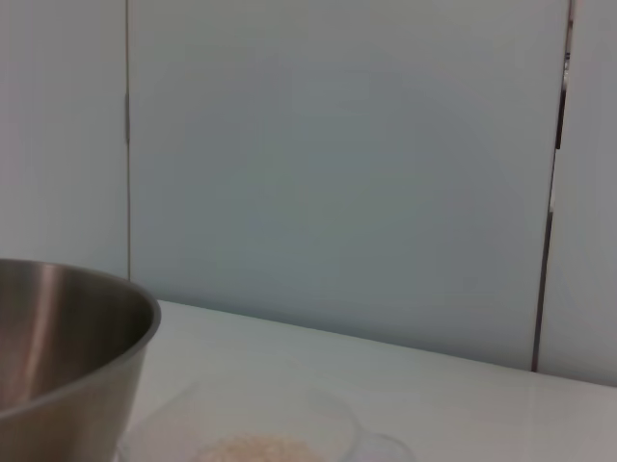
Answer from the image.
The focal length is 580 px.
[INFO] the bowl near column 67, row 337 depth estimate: 11.4 inches
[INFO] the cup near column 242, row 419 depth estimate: 13.7 inches
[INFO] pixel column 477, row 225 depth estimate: 18.3 inches
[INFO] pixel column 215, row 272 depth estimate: 22.7 inches
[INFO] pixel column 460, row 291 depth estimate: 18.8 inches
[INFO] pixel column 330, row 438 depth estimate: 13.1 inches
